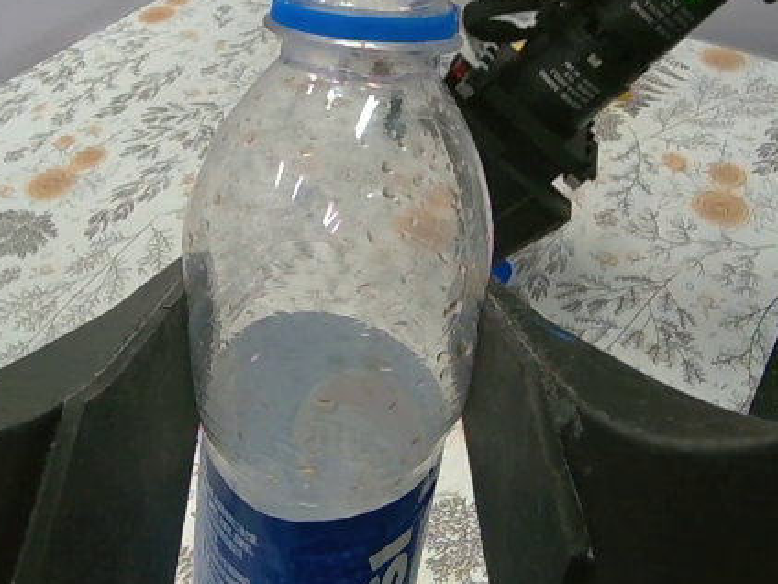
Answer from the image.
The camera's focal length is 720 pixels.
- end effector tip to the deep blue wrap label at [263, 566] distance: 2 inches
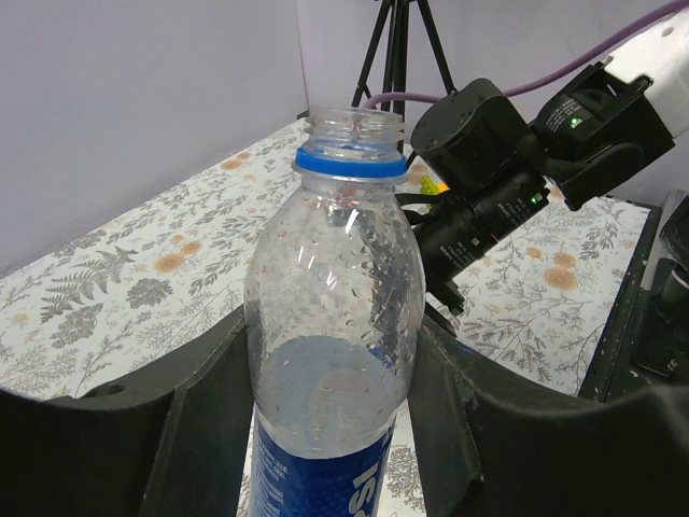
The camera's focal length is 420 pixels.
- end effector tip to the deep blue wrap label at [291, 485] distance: 2 inches
